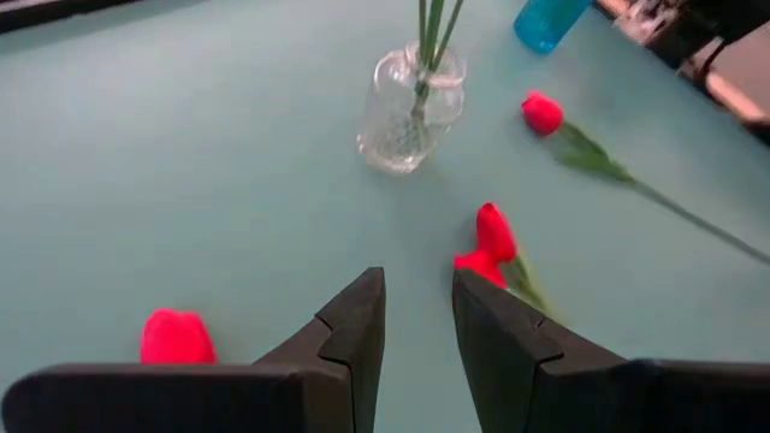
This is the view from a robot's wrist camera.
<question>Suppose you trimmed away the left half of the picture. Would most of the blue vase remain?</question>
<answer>yes</answer>
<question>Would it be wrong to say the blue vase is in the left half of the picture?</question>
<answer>yes</answer>
